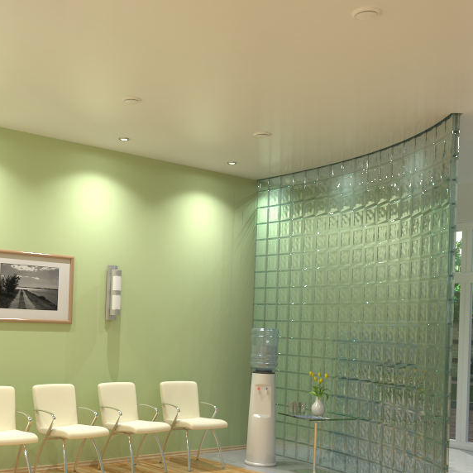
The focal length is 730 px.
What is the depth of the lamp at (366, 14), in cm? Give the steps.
Edges: (351, 13), (381, 13)
True size ≈ 16.9 cm
Size in pixels = 381 − 351 = 30 px
Distance from the camera = focal length × true size ÷ size in pixels = 730 × 16.9 ÷ 30 = 411.2 cm
